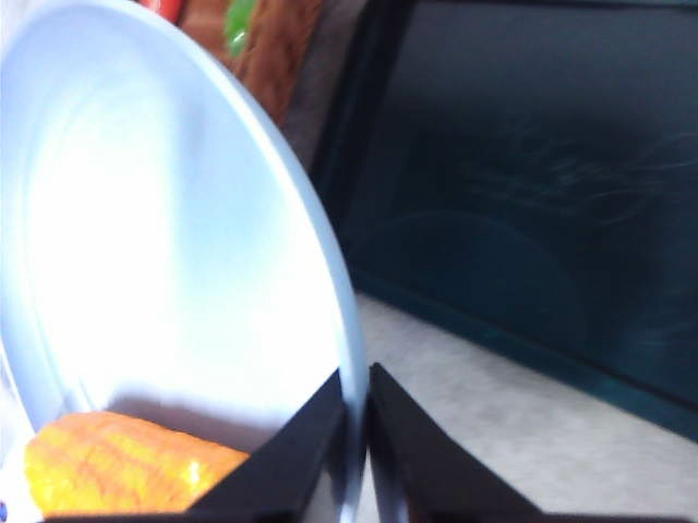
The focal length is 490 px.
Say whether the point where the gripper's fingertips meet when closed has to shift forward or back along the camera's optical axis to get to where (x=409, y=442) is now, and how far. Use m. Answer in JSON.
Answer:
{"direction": "back", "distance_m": 0.041}

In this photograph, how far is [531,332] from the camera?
8.29 inches

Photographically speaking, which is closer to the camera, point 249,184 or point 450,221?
point 249,184

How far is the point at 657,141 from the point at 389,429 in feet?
0.565

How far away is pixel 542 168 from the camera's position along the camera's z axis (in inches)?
8.50

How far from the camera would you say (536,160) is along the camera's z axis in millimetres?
218

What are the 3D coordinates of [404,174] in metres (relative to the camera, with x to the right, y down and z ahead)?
(0.024, -0.044, 0.253)

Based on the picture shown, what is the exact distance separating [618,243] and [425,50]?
0.136 m

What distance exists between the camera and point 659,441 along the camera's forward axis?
184 mm

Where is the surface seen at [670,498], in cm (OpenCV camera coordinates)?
(11.5, 8.8, 18.0)

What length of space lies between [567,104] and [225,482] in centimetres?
20.5

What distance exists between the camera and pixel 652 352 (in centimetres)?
18.6

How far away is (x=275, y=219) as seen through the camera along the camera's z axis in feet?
0.418

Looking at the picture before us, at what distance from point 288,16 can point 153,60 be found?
14.4 centimetres

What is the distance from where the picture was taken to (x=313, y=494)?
7.1 cm

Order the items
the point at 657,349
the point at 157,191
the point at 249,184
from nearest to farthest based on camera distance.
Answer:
the point at 249,184 → the point at 157,191 → the point at 657,349

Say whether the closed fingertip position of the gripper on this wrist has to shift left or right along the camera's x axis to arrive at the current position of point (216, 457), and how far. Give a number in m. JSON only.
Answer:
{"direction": "left", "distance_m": 0.039}

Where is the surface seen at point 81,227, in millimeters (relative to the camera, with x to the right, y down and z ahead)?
(-107, -13, 191)

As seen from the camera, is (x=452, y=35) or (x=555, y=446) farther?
(x=452, y=35)

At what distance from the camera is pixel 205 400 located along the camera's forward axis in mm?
159

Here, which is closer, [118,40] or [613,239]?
[118,40]

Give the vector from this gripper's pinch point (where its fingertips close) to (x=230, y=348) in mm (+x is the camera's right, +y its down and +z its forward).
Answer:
(-40, -3, 28)

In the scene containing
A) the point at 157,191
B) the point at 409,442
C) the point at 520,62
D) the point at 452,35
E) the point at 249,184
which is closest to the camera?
the point at 409,442

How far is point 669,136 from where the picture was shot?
19.1 centimetres

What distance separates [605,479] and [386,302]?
0.119 m

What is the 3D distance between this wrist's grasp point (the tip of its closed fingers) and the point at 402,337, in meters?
0.124

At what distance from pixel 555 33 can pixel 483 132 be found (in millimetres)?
51
